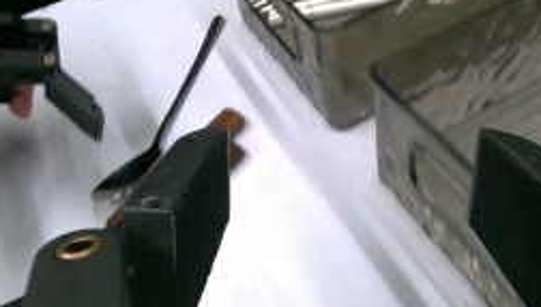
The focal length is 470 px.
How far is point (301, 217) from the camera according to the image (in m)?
0.246

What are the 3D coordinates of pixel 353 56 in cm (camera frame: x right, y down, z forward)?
(4.3, -5.0, 23.6)

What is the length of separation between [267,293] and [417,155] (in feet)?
0.317

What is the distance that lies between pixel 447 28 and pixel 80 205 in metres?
0.224

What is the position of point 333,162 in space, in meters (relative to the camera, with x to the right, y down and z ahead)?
(0.036, 0.005, 0.264)

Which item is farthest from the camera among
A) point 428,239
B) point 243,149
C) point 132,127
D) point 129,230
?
point 132,127

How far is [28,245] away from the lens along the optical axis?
0.272 metres

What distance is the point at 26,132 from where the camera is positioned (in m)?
0.333

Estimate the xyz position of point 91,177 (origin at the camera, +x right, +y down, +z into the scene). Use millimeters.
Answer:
(-109, 14, 294)

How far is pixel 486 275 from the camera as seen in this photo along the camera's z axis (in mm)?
188

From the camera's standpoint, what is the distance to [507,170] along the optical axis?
8.5 centimetres

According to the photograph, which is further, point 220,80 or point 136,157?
point 220,80

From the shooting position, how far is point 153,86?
0.338 m

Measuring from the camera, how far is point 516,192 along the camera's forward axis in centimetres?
8.2

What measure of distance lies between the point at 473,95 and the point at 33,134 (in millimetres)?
287

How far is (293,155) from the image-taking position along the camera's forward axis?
0.897 feet

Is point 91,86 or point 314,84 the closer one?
point 314,84

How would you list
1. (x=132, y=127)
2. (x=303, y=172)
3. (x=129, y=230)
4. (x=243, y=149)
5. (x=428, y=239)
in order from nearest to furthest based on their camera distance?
(x=129, y=230) → (x=428, y=239) → (x=303, y=172) → (x=243, y=149) → (x=132, y=127)

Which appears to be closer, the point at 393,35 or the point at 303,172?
the point at 393,35

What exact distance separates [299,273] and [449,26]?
0.136 m

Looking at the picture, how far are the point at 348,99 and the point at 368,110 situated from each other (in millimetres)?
20

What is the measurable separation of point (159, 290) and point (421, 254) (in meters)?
0.173

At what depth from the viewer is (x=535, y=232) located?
0.077 meters
